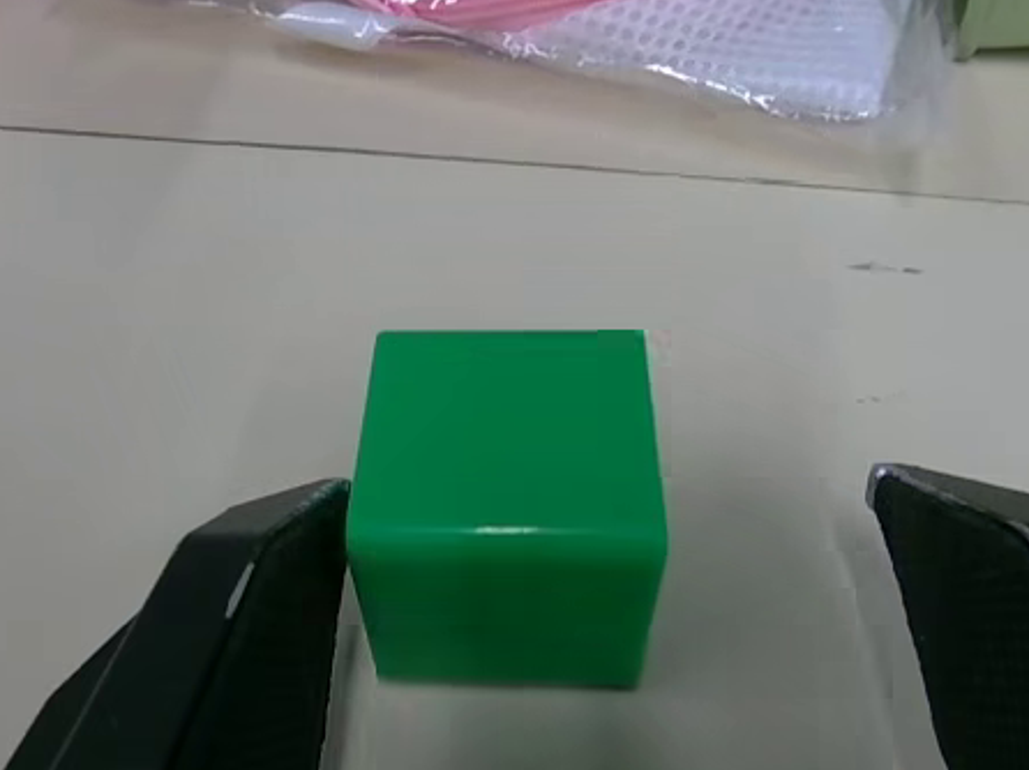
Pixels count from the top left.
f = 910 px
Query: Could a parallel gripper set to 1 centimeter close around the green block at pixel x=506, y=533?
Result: Nope
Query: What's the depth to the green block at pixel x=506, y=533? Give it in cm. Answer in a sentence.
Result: It's roughly 8.3 centimeters from the lens.
